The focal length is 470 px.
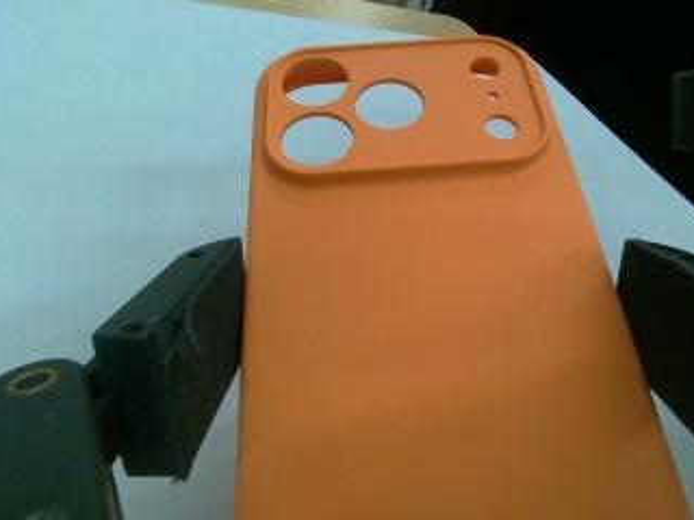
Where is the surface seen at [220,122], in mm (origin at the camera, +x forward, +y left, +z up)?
(246, 65, 71)

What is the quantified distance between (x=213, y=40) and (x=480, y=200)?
26.6 cm

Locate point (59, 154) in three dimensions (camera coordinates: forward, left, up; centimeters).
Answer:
(19.9, 11.7, 4.3)

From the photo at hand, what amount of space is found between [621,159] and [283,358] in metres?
0.426

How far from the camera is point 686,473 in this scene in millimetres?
196

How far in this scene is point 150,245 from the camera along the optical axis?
184 mm

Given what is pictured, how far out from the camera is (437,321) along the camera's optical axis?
0.263 ft

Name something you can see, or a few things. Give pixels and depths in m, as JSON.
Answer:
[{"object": "case", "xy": [432, 326], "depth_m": 0.080}]

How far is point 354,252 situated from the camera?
0.285 ft

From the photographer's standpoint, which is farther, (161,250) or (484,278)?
(161,250)

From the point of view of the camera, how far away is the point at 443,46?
11.0 cm

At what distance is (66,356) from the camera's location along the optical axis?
5.84 inches

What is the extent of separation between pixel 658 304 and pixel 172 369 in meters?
0.079

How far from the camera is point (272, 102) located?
10.5 cm

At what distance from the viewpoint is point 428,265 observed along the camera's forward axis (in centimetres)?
8.5

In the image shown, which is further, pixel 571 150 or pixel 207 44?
pixel 571 150
